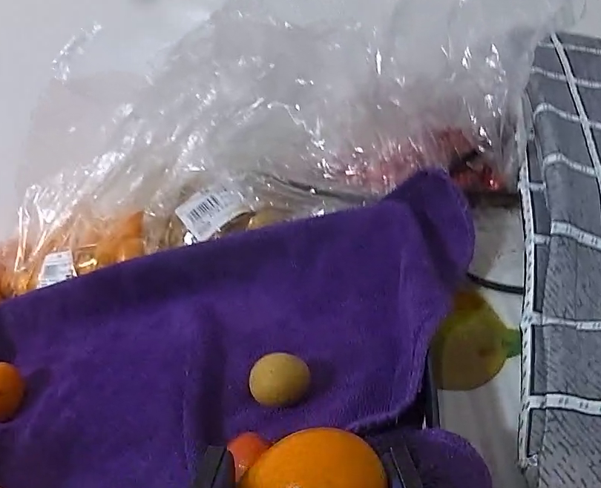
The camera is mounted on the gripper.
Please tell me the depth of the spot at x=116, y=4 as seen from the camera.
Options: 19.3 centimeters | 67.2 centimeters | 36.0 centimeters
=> 36.0 centimeters
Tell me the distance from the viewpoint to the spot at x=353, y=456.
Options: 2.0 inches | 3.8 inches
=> 3.8 inches
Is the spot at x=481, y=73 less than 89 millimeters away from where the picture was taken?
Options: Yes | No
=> No
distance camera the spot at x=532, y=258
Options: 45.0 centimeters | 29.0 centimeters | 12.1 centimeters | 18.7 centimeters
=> 18.7 centimeters
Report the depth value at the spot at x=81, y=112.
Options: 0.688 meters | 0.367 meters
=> 0.367 meters
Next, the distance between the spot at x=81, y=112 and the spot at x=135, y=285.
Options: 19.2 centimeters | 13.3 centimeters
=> 19.2 centimeters
